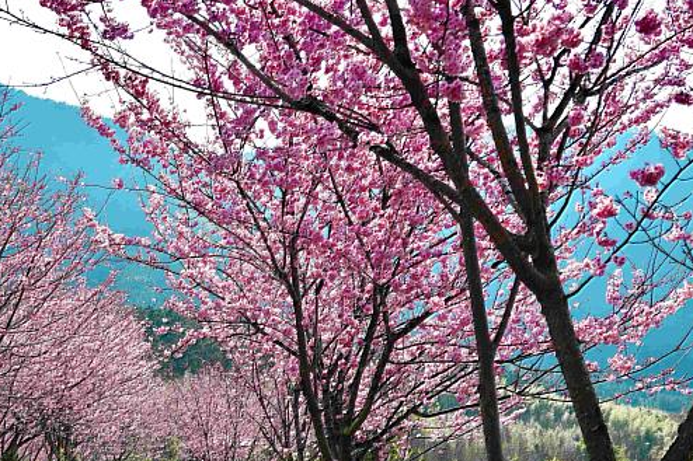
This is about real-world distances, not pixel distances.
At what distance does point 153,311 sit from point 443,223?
52.2m

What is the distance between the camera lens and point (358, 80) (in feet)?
11.4

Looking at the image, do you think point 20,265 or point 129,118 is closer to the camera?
point 129,118

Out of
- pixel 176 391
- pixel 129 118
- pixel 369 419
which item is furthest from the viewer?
pixel 176 391

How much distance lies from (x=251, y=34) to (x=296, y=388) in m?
2.63

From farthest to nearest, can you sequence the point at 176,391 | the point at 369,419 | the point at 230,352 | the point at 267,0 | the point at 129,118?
the point at 176,391
the point at 230,352
the point at 369,419
the point at 129,118
the point at 267,0

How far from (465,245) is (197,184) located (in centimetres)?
309

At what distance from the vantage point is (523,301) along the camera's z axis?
616 centimetres

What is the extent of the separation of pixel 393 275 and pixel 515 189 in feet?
8.38

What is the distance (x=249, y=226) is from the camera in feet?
16.6

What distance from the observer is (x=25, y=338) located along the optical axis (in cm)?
1097

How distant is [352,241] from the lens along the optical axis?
4970 mm

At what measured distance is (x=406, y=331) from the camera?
4.54 m

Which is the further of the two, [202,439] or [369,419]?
[202,439]

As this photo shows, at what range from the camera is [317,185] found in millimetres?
4930

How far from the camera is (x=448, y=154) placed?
239cm

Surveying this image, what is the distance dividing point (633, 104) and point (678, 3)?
1172 mm

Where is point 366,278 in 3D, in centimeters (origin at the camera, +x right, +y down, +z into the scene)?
(13, 31, 502)

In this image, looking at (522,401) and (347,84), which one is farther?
(522,401)

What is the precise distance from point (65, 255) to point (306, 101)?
7.92m

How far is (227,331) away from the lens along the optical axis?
291 inches

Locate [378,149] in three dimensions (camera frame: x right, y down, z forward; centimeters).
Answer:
(11, -29, 264)

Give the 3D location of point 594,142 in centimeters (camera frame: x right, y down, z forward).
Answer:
(157, -57, 480)
